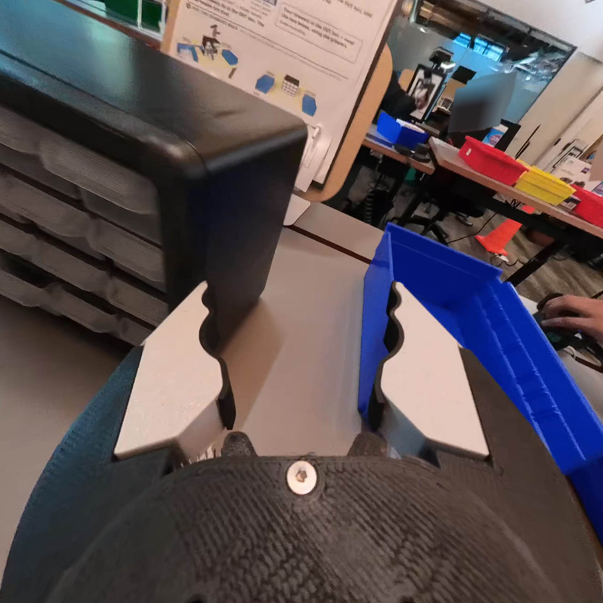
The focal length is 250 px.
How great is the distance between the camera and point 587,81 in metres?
4.582

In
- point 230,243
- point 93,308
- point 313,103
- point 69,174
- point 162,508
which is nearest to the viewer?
point 162,508

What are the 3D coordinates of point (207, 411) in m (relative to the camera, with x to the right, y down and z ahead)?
(-0.024, 0.029, 0.066)

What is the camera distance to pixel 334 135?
391 mm

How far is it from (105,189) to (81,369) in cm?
19.9

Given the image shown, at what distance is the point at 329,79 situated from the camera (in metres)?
0.373

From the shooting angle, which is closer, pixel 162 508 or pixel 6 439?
pixel 162 508

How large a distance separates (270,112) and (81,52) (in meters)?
0.109

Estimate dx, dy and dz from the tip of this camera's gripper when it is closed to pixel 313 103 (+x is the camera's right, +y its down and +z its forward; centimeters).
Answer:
(1.9, -28.6, 23.0)

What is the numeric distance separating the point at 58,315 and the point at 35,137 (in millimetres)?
181

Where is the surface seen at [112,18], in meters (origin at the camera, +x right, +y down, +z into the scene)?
(-1.053, -1.579, 1.412)

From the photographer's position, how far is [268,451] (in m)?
0.231

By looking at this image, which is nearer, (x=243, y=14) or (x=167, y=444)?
(x=167, y=444)

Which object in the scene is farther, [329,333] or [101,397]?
[329,333]

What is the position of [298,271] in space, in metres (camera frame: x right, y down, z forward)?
(-0.005, -0.049, 0.421)

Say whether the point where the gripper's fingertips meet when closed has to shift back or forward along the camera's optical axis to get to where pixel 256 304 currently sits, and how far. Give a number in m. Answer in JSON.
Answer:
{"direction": "forward", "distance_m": 0.190}

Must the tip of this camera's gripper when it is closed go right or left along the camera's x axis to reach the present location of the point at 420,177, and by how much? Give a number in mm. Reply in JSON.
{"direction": "right", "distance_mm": 1403}

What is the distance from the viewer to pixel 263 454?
8.97 inches

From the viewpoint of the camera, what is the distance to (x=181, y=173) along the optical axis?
100 mm

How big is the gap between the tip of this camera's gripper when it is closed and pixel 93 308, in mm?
181

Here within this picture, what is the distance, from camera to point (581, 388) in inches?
17.93

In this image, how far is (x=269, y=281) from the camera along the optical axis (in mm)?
383

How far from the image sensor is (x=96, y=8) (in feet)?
4.947

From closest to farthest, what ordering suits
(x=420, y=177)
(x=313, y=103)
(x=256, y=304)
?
(x=256, y=304), (x=313, y=103), (x=420, y=177)

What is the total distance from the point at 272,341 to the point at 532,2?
25.979 ft

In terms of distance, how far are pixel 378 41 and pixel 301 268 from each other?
33.5cm

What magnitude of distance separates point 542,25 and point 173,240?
26.301 feet
